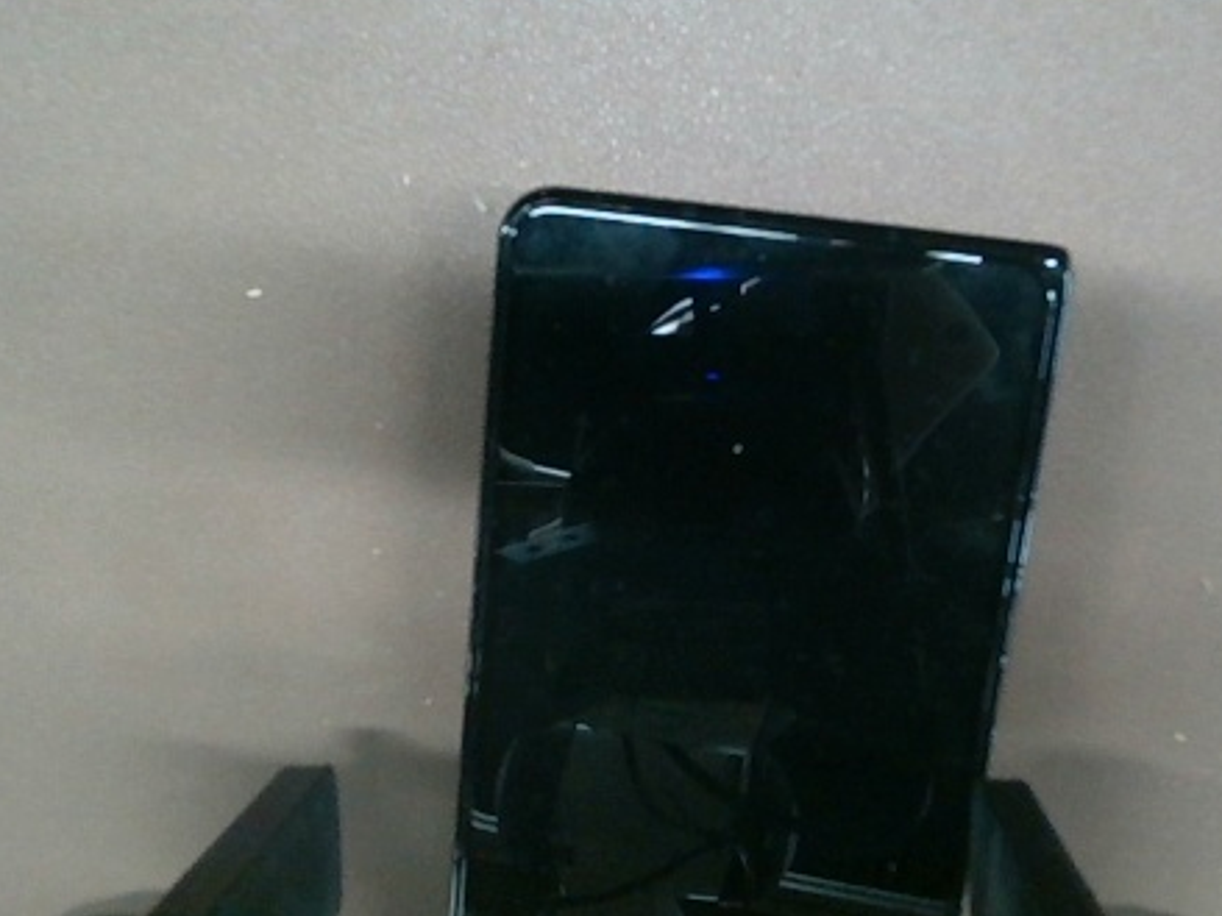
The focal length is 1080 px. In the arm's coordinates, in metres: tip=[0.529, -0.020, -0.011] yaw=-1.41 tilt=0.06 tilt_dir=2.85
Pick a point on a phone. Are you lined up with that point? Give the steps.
Phone: pixel (769, 419)
Spot straight below the gripper: (665, 800)
Gap right in the image: about 0.016 m
Gap up in the image: about 0.061 m
Image right, in the arm's axes = (cos(yaw), sin(yaw)) = (cos(-1.41), sin(-1.41)) = (0.160, -0.987)
Image up, in the arm's axes = (-sin(yaw), cos(yaw)) = (0.987, 0.160)
Move = gap right * image right + gap up * image up = 0.016 * (0.160, -0.987) + 0.061 * (0.987, 0.160) = (0.063, -0.006) m
Target = tip + move = (0.529, -0.020) + (0.063, -0.006) = (0.592, -0.026) m
Distance to move = sqrt(0.063^2 + (-0.006)^2) = 0.063 m
Lined up (within 0.02 m)? 0.063 >= 0.02, so no
